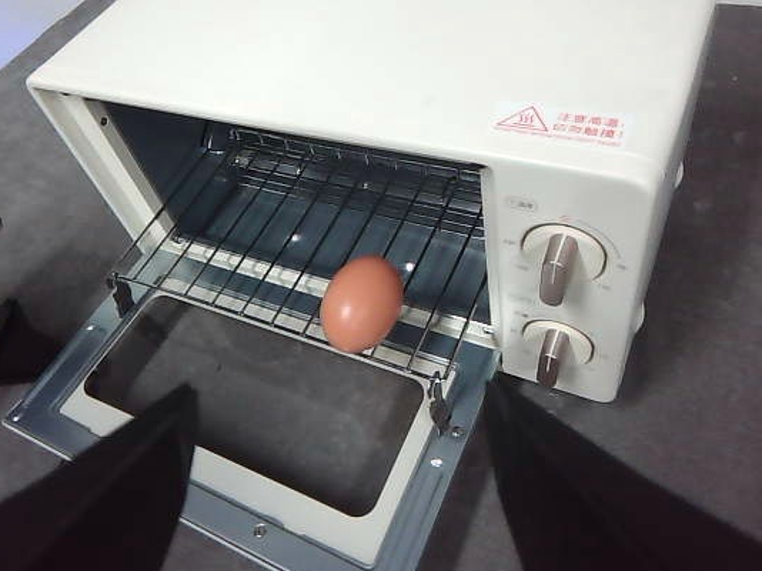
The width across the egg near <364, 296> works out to 45 mm.
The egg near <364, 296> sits 367 mm from the camera.
